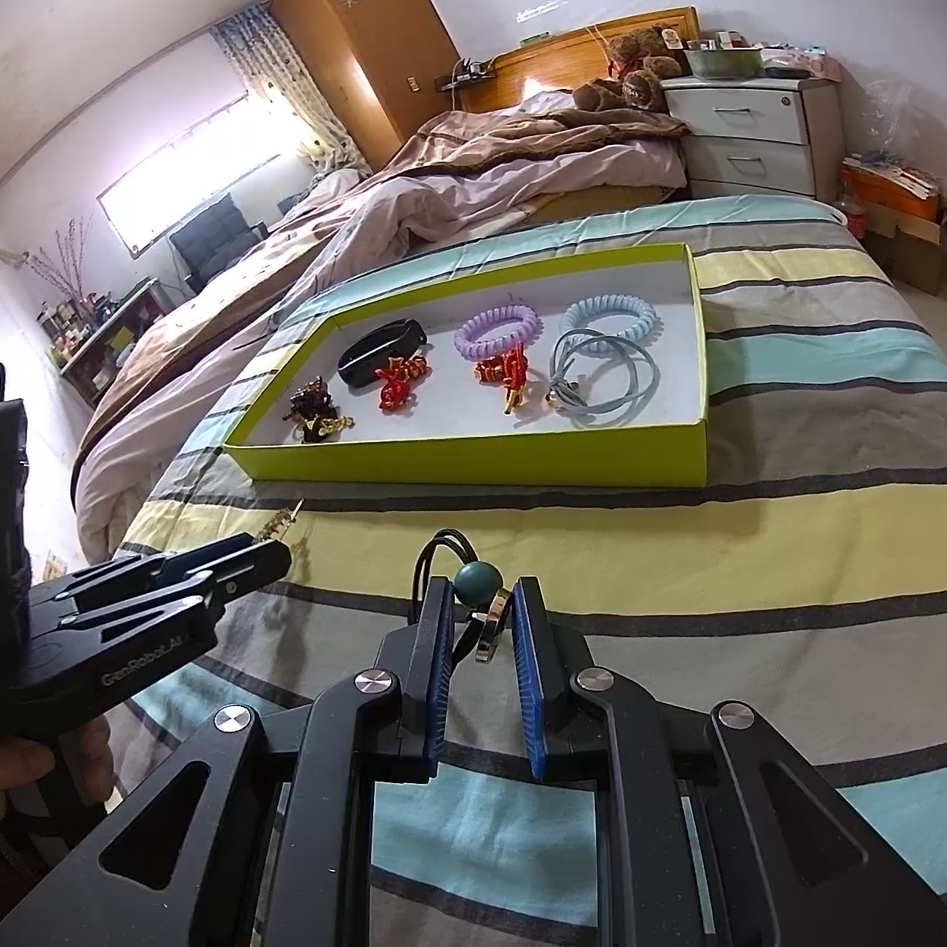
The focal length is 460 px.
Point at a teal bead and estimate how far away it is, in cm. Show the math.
Location: (479, 580)
Edges: (463, 604), (489, 563)
Size in pixels = sqrt((489 - 463)**2 + (604 - 563)**2) = 49 px
True size ~ 1.3 cm
Distance from the camera = focal length * true size / size in pixels = 460 * 1.3 / 49 = 12.2 cm
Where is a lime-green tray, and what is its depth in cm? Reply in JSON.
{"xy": [413, 449], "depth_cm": 19.2}
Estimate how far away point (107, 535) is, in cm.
65.4
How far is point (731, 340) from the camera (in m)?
0.20
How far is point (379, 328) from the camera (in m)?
0.33
